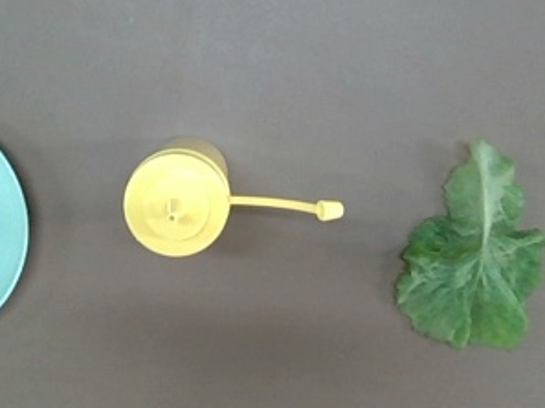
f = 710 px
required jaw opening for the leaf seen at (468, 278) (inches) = 4
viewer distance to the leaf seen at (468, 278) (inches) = 22
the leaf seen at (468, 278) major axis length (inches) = 6
